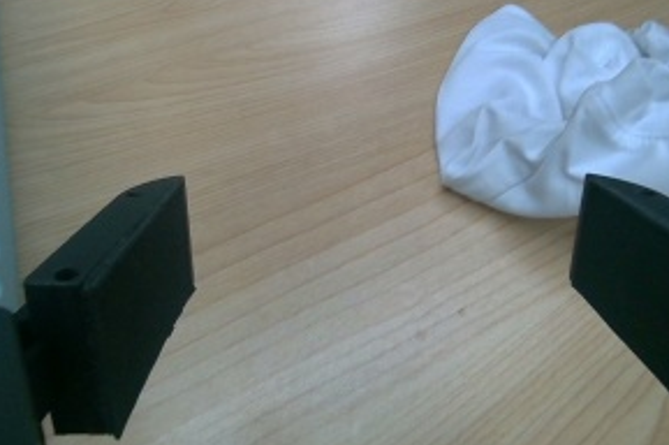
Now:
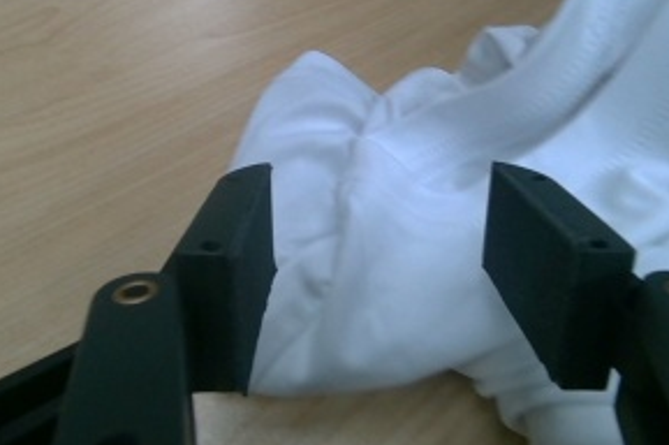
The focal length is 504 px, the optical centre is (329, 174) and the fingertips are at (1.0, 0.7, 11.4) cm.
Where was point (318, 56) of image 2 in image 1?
[514, 8]
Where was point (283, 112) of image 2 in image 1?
[488, 39]
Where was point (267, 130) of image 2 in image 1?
[477, 48]
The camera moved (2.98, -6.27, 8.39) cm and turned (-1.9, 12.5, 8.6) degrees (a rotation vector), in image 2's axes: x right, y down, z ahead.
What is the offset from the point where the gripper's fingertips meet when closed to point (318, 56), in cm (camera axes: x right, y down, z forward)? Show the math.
Match in image 1: (514, 8)
Lens distortion: small
Without the rotation = (514, 8) rotated by (1.9, -12.5, -8.6) degrees = (372, -19)
Shift in y = -19 - 56 = -75 px
Pixels from centre = -19 - 174 = -193 px
Depth = (focal length × move down - pixels from centre × move ahead) / shift = (504 × (-6.27) - (-193) × 8.39) / (-75) = (-3160.08 - (-1619.27)) / (-75) = -1540.81 / (-75) = 20.5 cm
Right of the camera = (x - centre x) × depth / focal length = (318 - 329) × 20.5 / 504 = -0.4 cm
Down from the camera = (y - centre y) × depth / focal length = (56 - 174) × 20.5 / 504 = -4.8 cm
Offset = (right, down, depth) - fingertips = (-0.4, -4.8, 20.5) - (1.0, 0.7, 11.4) = (-1.4, -5.5, 9.1) cm
Between the fingers? no
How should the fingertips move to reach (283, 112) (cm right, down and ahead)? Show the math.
Match in image 1: (488, 39)
Lens distortion: small
Without the rotation = (488, 39) rotated by (1.9, -12.5, -8.6) degrees = (352, 13)
Shift in y = 13 - 112 = -99 px
Pixels from centre = 13 - 174 = -161 px
Depth = (focal length × move down - pixels from centre × move ahead) / shift = (504 × (-6.27) - (-161) × 8.39) / (-99) = (-3160.08 - (-1350.79)) / (-99) = -1809.29 / (-99) = 18.3 cm
Right of the camera = (x - centre x) × depth / focal length = (283 - 329) × 18.3 / 504 = -1.7 cm
Down from the camera = (y - centre y) × depth / focal length = (112 - 174) × 18.3 / 504 = -2.3 cm
Offset = (right, down, depth) - fingertips = (-1.7, -2.3, 18.3) - (1.0, 0.7, 11.4) = (-2.7, -3.0, 6.9) cm
Between the fingers? no
